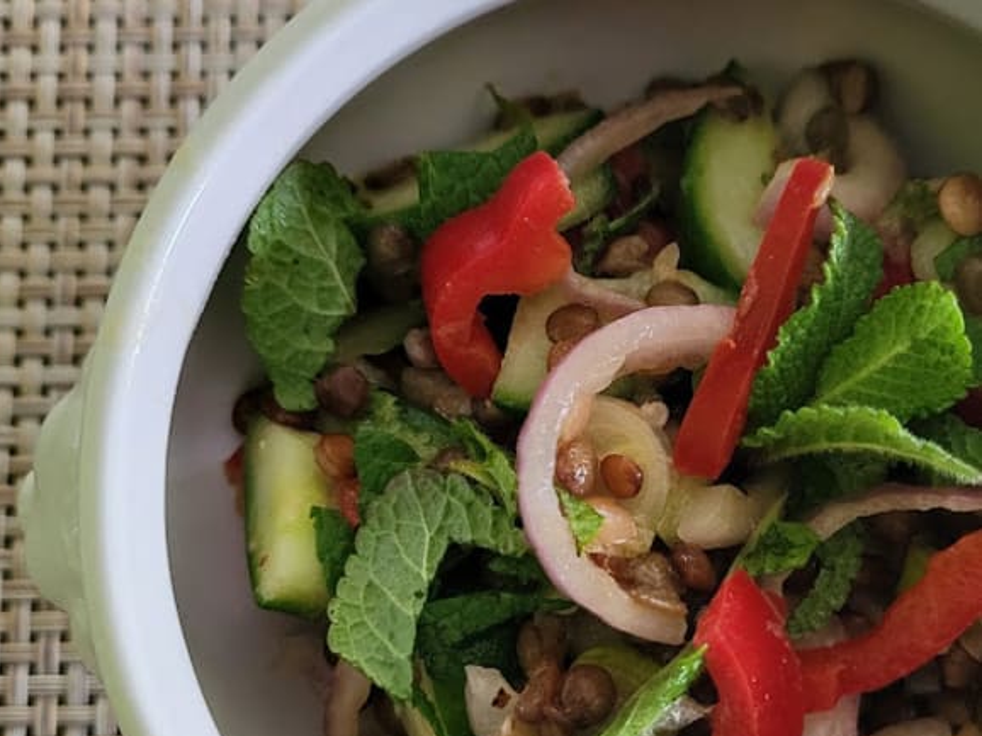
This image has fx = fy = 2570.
In camera coordinates, the bowl handle at (58, 519) has a depth of 0.30 m.
A straight line from the sliced red onion ring at (566, 412) to the green herb leaf at (299, 277) would be 0.04 m long.
The real-world distance between the cucumber slice at (546, 141) and the bowl handle at (58, 519) is approximately 0.08 m.
The sliced red onion ring at (566, 412) appears at a camera distance of 0.30 m.
From the viewpoint of this photo, the red bell pepper strip at (751, 325) is 0.30 m away.
The depth at the green herb leaf at (299, 277) is 0.31 m.
The cucumber slice at (546, 141) appears at a camera distance of 0.32 m.
The actual distance between the red bell pepper strip at (751, 325) and the spot at pixel (265, 451) is close to 0.06 m.
